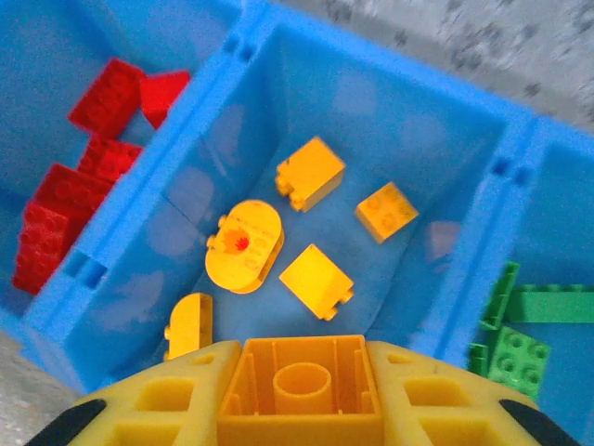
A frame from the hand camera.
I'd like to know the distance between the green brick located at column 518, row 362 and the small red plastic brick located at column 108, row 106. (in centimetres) ~35.1 centimetres.
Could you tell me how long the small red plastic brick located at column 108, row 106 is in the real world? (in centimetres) ~6.4 centimetres.
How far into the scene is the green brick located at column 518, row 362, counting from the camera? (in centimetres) ~23.1 centimetres.
